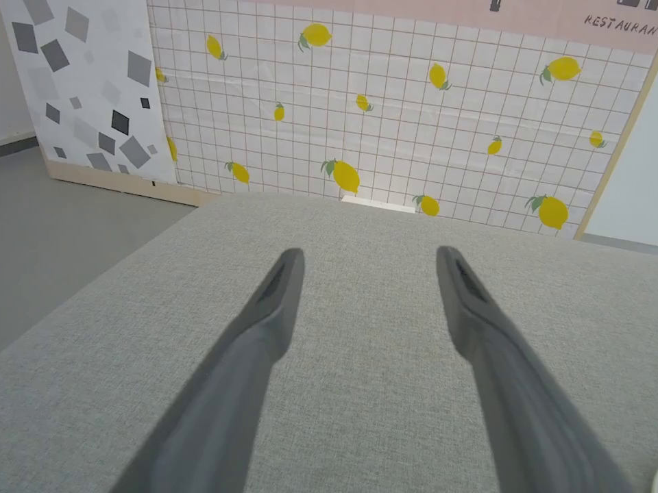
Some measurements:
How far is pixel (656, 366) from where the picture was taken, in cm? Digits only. 23.9
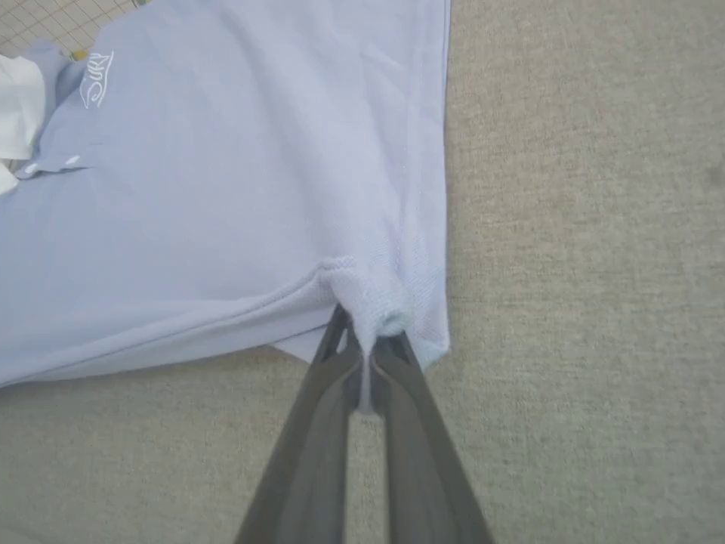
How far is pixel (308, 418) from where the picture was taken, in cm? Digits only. 6.7
